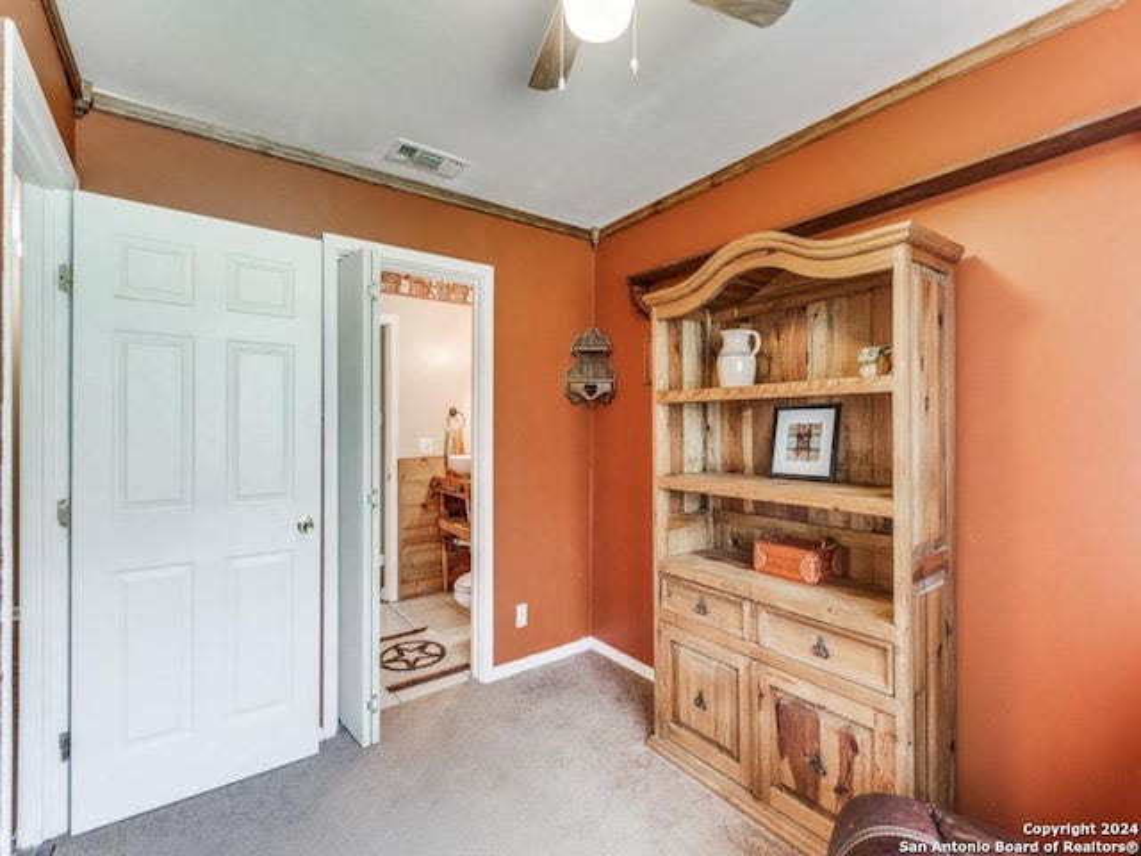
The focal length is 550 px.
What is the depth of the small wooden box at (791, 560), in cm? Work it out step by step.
Opposite edges: (752, 557), (839, 564)
Actual size: about 31.8 cm
Apparent size = sqrt((839 - 752)^2 + (564 - 557)^2) = 87 px
Depth = focal length * actual size / apparent size = 550 * 31.8 / 87 = 201.0 cm
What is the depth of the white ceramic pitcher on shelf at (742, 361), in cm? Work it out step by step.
Opposite edges: (739, 327), (739, 387)
Actual size: about 23.7 cm
Apparent size = 387 - 327 = 60 px
Depth = focal length * actual size / apparent size = 550 * 23.7 / 60 = 217.2 cm
